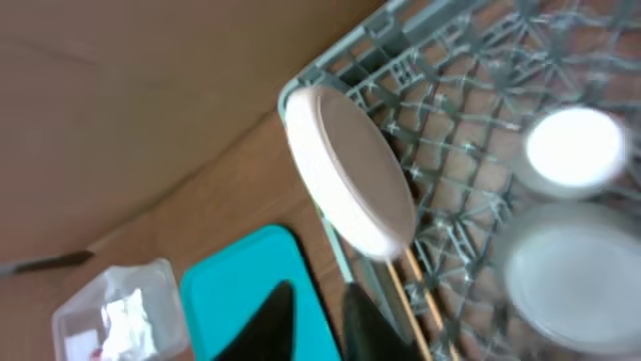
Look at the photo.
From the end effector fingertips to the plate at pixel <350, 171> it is 16.3 centimeters.
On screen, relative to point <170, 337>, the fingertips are higher.
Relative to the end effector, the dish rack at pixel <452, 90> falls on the right.
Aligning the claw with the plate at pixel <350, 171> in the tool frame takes 2.4 centimeters right and 2.8 centimeters down.
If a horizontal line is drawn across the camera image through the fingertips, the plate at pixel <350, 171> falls above it.
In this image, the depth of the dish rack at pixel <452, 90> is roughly 38.1 centimeters.
